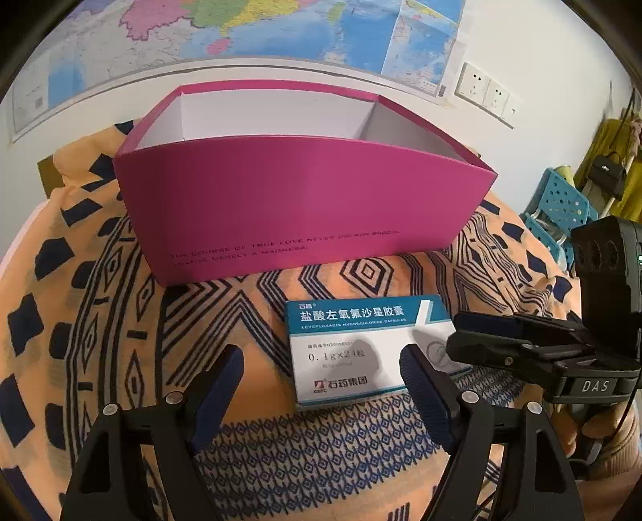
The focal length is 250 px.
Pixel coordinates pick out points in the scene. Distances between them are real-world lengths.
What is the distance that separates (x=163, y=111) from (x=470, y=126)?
594 mm

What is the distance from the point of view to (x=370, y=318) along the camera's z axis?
0.502 ft

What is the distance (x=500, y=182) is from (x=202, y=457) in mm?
870

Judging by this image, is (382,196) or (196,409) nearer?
(196,409)

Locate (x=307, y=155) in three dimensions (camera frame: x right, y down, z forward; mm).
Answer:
(-8, -66, 116)

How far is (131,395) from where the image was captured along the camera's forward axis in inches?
4.05

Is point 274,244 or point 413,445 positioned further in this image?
point 274,244

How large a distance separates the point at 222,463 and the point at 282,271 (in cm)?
14.0

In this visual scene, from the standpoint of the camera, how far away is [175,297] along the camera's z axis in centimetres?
15.3

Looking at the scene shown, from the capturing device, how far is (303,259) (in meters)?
0.19

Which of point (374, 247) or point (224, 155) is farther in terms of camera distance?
point (374, 247)

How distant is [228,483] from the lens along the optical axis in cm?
8.9

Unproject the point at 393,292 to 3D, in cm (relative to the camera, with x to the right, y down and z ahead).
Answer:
(5.8, 0.8, 19.7)

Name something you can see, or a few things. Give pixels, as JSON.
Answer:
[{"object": "patterned orange cloth", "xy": [100, 320]}]

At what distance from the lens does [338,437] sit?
11.8 cm

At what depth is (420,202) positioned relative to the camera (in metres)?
0.18

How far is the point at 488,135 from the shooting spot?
1.423 feet

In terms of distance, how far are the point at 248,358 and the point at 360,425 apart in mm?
78
